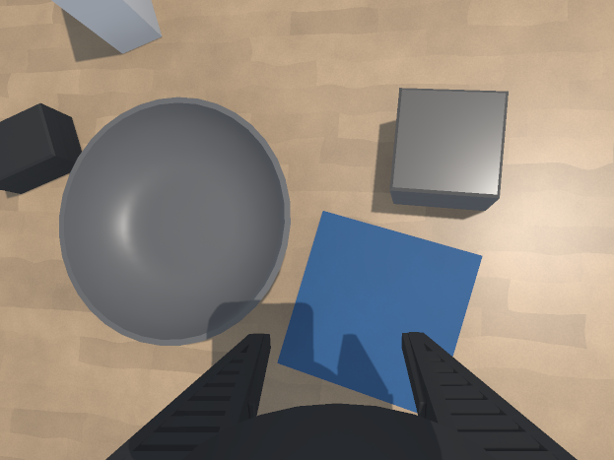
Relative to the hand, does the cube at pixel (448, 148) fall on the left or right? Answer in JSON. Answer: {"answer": "right"}
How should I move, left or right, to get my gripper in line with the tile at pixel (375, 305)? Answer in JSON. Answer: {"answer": "right"}
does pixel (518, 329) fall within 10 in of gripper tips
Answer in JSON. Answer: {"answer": true}
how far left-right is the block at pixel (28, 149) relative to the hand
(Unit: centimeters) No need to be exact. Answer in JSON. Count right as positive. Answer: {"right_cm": -17}
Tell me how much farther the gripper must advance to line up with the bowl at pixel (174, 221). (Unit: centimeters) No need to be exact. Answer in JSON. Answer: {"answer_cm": 15}
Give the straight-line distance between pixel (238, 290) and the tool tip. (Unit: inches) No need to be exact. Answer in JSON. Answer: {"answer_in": 5}
